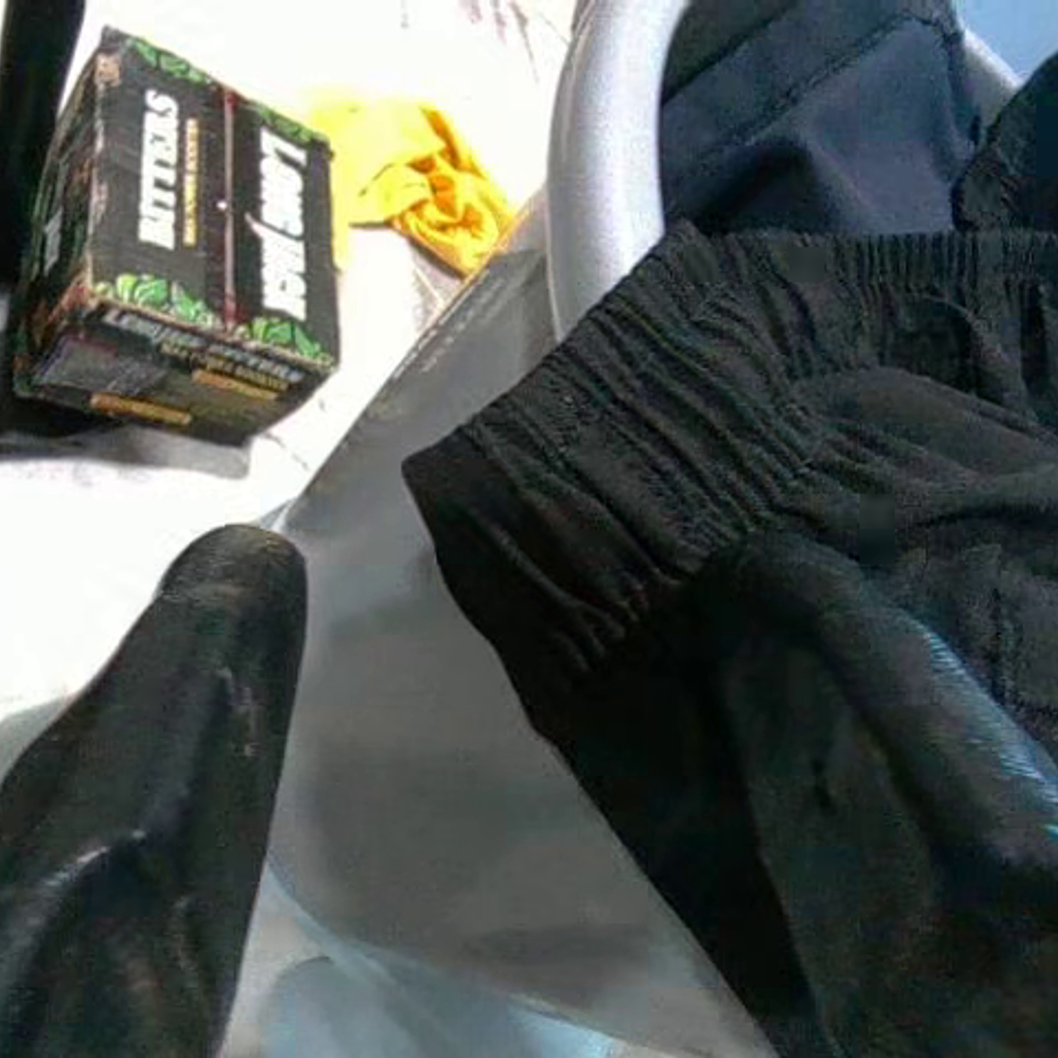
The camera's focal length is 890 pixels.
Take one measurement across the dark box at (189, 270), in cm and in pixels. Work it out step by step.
Physical span ≈ 27.6 cm
Opposite edges: (154, 425), (230, 92)
Apparent span = √((230 - 154)² + (425 - 92)²) = 342 px
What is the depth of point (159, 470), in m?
0.760
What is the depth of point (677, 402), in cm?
10.4
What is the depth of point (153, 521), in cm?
74.2
